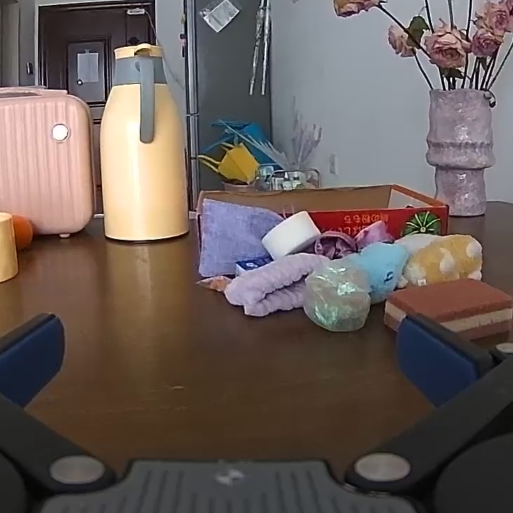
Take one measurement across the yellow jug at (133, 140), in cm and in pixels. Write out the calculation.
Actual size ≈ 13.7 cm
Edge pixels: (99, 143), (184, 138)
Size in pixels = √((184 - 99)² + (143 - 138)²) = 85 px
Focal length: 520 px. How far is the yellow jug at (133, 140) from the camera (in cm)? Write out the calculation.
Distance from the camera = focal length · actual size / size in pixels = 520 · 13.7 / 85 = 83.8 cm
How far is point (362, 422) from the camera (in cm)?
29.9
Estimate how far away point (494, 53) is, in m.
0.857
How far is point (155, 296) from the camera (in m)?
0.562
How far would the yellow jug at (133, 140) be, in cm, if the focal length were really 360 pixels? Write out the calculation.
Distance from the camera = focal length · actual size / size in pixels = 360 · 13.7 / 85 = 58.0 cm
